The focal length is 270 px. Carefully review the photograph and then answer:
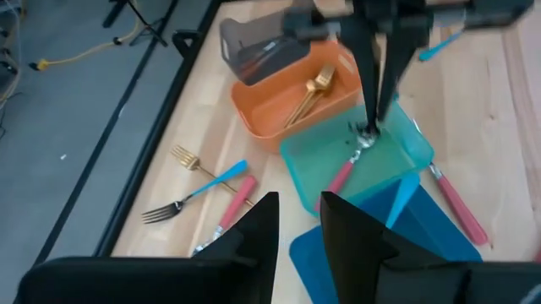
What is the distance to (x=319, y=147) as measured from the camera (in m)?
0.465

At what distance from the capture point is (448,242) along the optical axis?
1.097 ft

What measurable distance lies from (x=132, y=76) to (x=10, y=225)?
1.261m

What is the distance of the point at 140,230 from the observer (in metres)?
0.480

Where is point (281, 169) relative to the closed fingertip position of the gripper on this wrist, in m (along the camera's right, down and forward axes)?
(0.004, 0.006, 0.359)

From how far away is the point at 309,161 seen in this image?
460 millimetres

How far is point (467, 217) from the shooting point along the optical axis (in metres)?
0.360

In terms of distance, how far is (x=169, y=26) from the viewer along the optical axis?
7.482 feet

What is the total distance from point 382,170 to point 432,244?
12.2 centimetres

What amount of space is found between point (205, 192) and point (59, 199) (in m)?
1.748

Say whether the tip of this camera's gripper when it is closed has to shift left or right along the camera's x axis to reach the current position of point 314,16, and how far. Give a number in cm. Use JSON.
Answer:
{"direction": "right", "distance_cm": 2.8}

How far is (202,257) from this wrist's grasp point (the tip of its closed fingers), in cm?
5.7

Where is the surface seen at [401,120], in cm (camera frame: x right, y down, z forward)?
(18.7, -5.0, 39.7)

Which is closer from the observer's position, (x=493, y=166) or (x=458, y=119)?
(x=493, y=166)

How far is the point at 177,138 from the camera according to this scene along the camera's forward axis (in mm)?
558

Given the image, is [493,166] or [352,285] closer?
[352,285]

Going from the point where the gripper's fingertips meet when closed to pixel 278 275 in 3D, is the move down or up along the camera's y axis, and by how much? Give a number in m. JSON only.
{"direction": "down", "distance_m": 0.155}

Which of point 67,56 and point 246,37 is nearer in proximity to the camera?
point 246,37

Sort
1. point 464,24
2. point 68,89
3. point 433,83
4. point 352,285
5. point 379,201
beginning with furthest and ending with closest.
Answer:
point 68,89 → point 433,83 → point 379,201 → point 464,24 → point 352,285

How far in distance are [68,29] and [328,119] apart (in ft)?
10.928

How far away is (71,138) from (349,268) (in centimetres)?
237.9

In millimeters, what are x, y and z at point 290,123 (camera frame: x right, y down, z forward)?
(31, -56, 492)

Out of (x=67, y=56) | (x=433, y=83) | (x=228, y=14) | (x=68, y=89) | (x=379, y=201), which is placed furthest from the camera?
(x=67, y=56)

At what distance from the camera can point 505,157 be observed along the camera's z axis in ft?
1.278

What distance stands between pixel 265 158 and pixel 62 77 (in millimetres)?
2651

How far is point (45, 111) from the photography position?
2.170m

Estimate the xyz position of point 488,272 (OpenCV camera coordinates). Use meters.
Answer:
(0.027, 0.015, 0.035)
